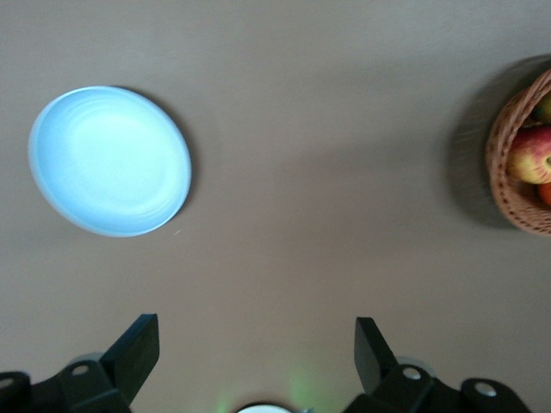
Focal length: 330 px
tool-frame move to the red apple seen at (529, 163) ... Right by 31.6 cm, up by 9.8 cm, forward by 25.0 cm.
